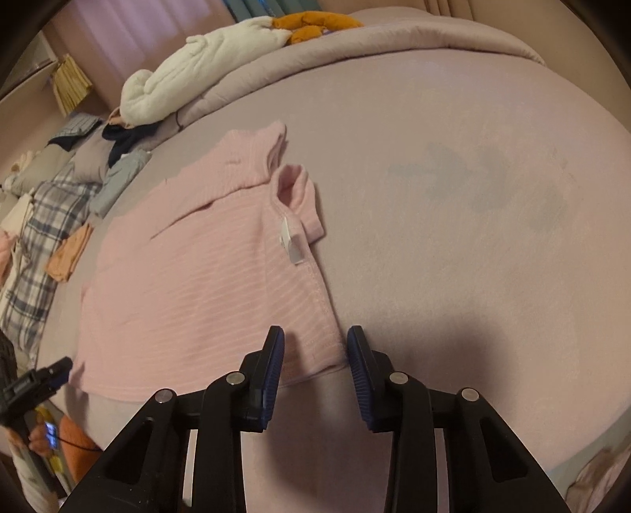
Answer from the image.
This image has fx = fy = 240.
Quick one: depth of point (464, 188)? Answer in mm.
About 148mm.
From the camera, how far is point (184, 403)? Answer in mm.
About 69mm.
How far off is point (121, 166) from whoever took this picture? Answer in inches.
About 20.9in.
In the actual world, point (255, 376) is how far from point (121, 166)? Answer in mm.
About 827mm.
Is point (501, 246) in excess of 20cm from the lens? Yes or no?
No.
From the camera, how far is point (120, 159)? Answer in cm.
About 54.7cm.
